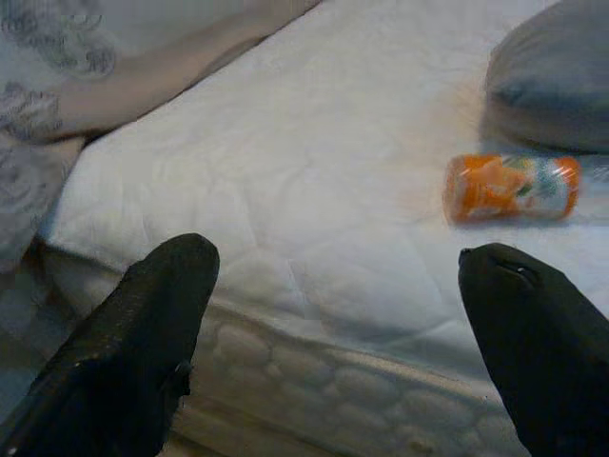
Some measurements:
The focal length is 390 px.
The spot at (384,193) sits 415 millimeters from the camera.
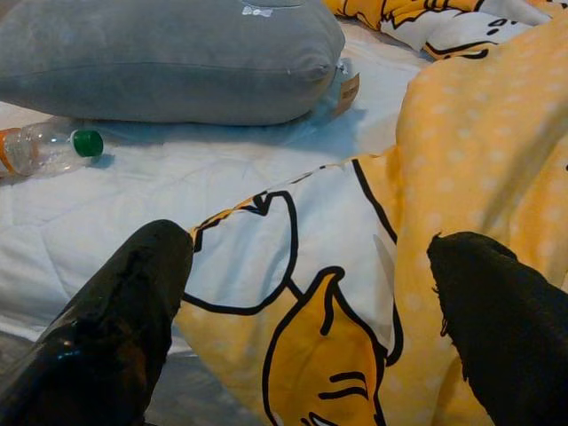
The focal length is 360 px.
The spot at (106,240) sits 343 millimeters from the camera.
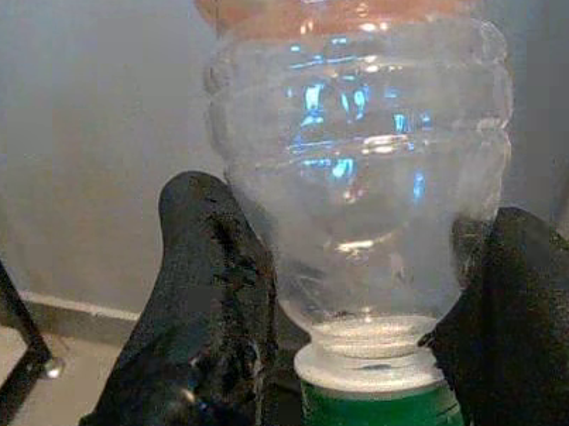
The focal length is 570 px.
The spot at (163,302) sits 69 millimeters from the camera.
